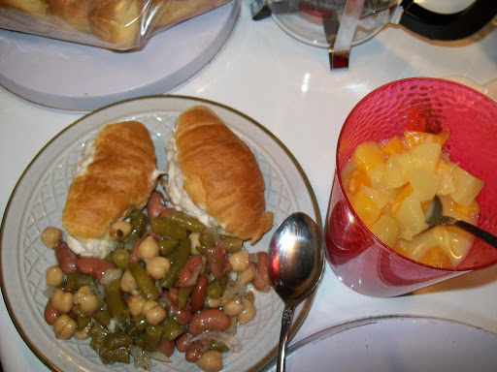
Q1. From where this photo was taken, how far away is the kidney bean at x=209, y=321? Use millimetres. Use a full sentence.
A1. Along the camera's viewing axis, the kidney bean at x=209, y=321 is 386 mm out.

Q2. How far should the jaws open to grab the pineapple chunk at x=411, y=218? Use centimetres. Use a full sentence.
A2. The real-world width of the pineapple chunk at x=411, y=218 is close to 1.6 cm.

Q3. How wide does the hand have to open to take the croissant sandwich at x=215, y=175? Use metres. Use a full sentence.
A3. To grasp the croissant sandwich at x=215, y=175, the gripper must open about 0.056 m.

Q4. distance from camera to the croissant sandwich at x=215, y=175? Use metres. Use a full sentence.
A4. From where the picture was taken, the croissant sandwich at x=215, y=175 is about 0.398 m away.

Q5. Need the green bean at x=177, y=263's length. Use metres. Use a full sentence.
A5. The overall length of the green bean at x=177, y=263 works out to 0.032 m.

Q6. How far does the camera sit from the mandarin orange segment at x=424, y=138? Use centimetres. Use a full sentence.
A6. In camera coordinates, the mandarin orange segment at x=424, y=138 has a depth of 37.5 cm.

